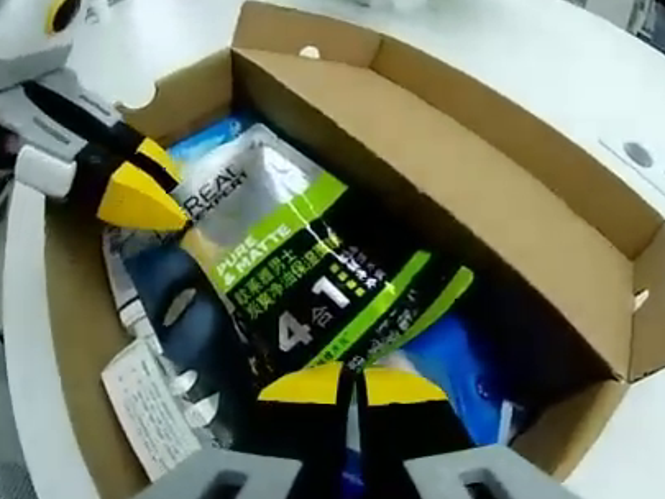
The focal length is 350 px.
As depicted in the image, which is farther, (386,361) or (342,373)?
(386,361)

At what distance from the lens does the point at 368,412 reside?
0.264ft

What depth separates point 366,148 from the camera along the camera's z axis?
14.0 cm

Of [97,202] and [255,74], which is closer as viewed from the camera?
[97,202]

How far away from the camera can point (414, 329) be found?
0.12 meters

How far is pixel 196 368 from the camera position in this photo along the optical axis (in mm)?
140

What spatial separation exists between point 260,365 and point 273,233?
5.9 cm

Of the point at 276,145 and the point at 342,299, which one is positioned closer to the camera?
the point at 342,299

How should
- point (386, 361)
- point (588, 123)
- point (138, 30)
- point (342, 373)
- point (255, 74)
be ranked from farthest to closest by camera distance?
point (138, 30), point (588, 123), point (255, 74), point (386, 361), point (342, 373)

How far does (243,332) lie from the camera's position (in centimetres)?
14.3

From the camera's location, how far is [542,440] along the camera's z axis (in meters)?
0.09

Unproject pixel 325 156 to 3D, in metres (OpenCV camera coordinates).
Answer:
(-0.004, -0.047, 0.172)

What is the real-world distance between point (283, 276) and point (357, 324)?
0.04 meters

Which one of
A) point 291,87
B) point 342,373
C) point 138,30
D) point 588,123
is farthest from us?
point 138,30

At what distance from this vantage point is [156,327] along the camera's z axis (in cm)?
15.7

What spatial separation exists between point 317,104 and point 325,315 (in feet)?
0.34

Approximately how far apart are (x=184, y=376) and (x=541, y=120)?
27.1 centimetres

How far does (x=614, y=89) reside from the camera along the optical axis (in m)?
0.31

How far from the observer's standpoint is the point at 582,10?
1.733ft

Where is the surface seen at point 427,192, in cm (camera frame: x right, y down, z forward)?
(3.5, -2.1, 12.2)

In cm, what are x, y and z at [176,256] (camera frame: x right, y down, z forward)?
(-8.2, 0.5, 17.0)

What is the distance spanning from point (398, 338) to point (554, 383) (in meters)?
0.06
